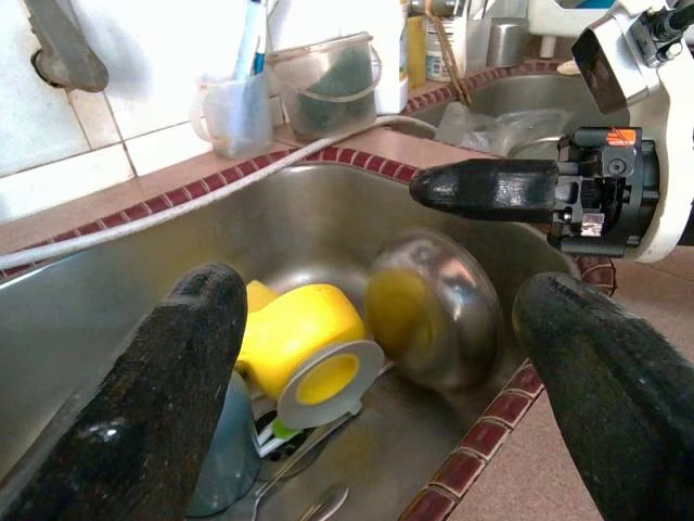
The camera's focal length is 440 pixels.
Question: Please report the distance between the lens and the surface at x=567, y=178. (in cm)
Answer: 20.3cm.

Question: Please report the distance between the lens and the shiny steel bowl located at x=434, y=309. (in cm)
Answer: 31.2cm.

Question: Please report the distance between the lens and the surface at x=283, y=454. (in cm)
Answer: 35.3cm.

